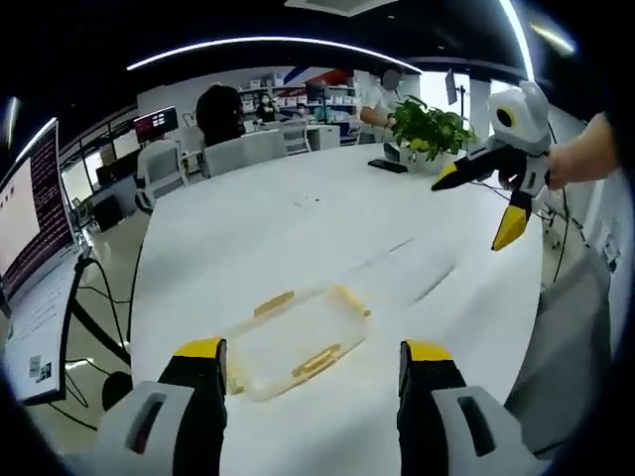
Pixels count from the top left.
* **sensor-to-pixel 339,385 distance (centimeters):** 19.1
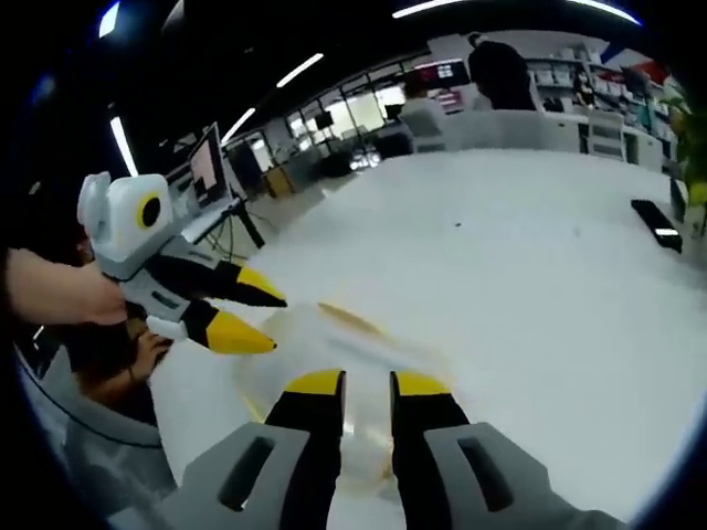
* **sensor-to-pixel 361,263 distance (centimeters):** 38.0
